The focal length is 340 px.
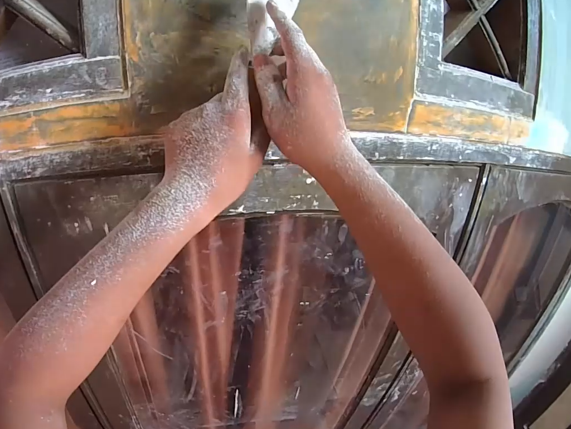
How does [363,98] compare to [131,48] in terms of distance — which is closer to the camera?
[131,48]

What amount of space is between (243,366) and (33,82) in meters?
0.902

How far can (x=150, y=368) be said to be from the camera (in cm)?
84.3

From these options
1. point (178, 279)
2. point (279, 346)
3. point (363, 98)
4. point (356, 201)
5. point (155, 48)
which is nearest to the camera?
point (356, 201)

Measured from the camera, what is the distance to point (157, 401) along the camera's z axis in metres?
0.913

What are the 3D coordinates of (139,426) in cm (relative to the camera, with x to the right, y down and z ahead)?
(-33.3, 53.2, 67.7)

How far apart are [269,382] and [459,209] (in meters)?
0.746

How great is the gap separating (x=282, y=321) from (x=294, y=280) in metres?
0.130

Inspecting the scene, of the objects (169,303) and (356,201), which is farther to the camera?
(169,303)

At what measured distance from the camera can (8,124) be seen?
29.6cm

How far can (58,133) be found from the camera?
325 mm

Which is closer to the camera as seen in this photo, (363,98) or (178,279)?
(363,98)

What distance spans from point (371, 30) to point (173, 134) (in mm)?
269

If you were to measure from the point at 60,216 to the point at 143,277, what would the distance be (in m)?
0.220

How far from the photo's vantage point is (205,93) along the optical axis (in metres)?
0.356

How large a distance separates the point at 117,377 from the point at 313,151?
579 mm

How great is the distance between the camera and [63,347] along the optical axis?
212 mm

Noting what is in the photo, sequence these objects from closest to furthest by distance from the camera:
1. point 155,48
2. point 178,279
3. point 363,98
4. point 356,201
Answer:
point 356,201
point 155,48
point 363,98
point 178,279

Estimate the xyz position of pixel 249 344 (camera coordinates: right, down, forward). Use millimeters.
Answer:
(-88, 355, 894)

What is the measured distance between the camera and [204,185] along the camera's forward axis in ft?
0.924

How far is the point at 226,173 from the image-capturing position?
0.943 feet

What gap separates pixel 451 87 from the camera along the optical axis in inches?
17.03

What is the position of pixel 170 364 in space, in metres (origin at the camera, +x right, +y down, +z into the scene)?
(-0.307, 0.425, 0.861)
